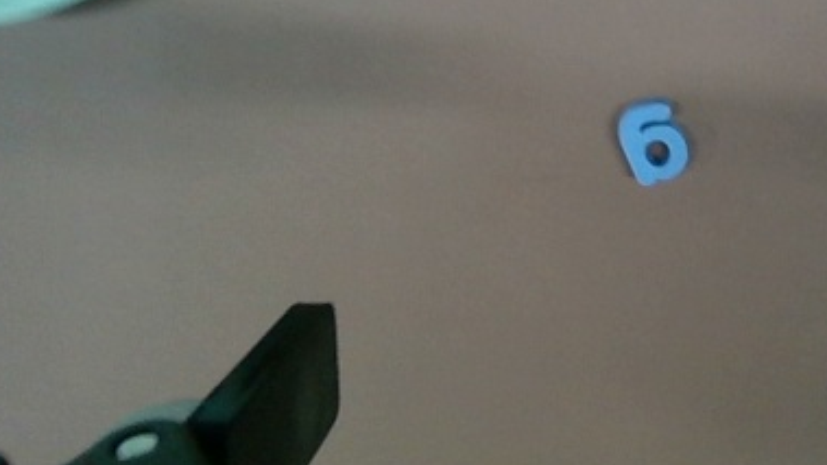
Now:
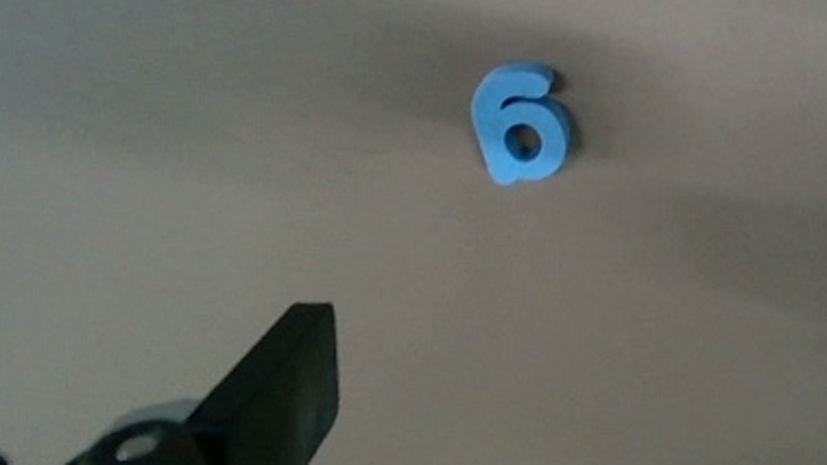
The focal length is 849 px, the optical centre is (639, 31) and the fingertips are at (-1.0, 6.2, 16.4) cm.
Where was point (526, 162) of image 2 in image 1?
[661, 167]
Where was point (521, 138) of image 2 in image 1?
[655, 150]
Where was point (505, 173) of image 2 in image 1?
[646, 177]
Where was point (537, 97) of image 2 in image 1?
[664, 120]
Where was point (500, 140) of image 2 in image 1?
[642, 154]
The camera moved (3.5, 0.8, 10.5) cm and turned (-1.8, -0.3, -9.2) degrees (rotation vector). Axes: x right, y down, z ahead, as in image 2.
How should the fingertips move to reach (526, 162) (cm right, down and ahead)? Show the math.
Match in image 1: (661, 167)
Lens distortion: small
Without the rotation = (661, 167) rotated by (1.8, 0.3, 9.2) degrees = (646, 142)
Parallax in x = 646 - 526 = 120 px
Pixels from centre = 646 - 639 = 7 px
Depth = (focal length * move right - pixels from centre * move ahead) / parallax = (849 * 3.5 - 7 * 10.5) / 120 = (2971.5 - 73.5) / 120 = 2898 / 120 = 24.1 cm
Right of the camera = (x - centre x) * depth / focal length = (526 - 639) * 24.1 / 849 = -3.2 cm
Down from the camera = (y - centre y) * depth / focal length = (162 - 31) * 24.1 / 849 = 3.7 cm
From the fingertips = (right, down, depth) - fingertips = (-3.2, 3.7, 24.1) - (-1.0, 6.2, 16.4) = (-2.2, -2.5, 7.7) cm
Between the fingers? no
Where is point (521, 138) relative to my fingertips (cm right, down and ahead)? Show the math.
Match in image 1: (655, 150)
Lens distortion: small
Without the rotation = (655, 150) rotated by (1.8, 0.3, 9.2) degrees = (642, 124)
Parallax in x = 642 - 521 = 121 px
Pixels from centre = 642 - 639 = 3 px
Depth = (focal length * move right - pixels from centre * move ahead) / parallax = (849 * 3.5 - 3 * 10.5) / 121 = (2971.5 - 31.5) / 121 = 2940 / 121 = 24.3 cm
Right of the camera = (x - centre x) * depth / focal length = (521 - 639) * 24.3 / 849 = -3.4 cm
Down from the camera = (y - centre y) * depth / focal length = (138 - 31) * 24.3 / 849 = 3.1 cm
From the fingertips = (right, down, depth) - fingertips = (-3.4, 3.1, 24.3) - (-1.0, 6.2, 16.4) = (-2.4, -3.1, 7.9) cm
Between the fingers? no
